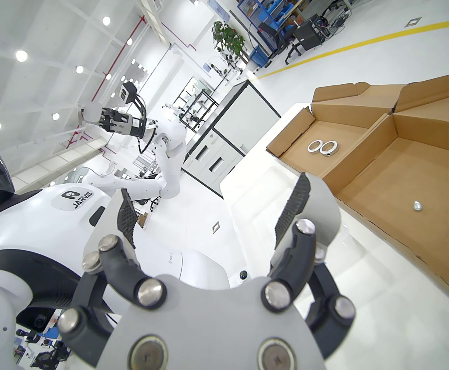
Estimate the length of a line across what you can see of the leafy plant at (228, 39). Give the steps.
Physical span: about 75.1 cm
Opposite edges: (212, 34), (243, 45)
Span in the image = sqrt((243 - 212)^2 + (45 - 34)^2) = 33 px
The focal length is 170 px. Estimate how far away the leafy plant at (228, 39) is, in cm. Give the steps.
Depth = focal length * physical span / span in the image = 170 * 75.1 / 33 = 386.9 cm
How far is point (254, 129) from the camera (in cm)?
113.8
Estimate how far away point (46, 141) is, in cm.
463.8
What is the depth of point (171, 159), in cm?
59.8
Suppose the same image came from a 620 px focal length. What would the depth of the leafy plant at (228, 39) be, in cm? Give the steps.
Depth = focal length * physical span / span in the image = 620 * 75.1 / 33 = 1411.0 cm
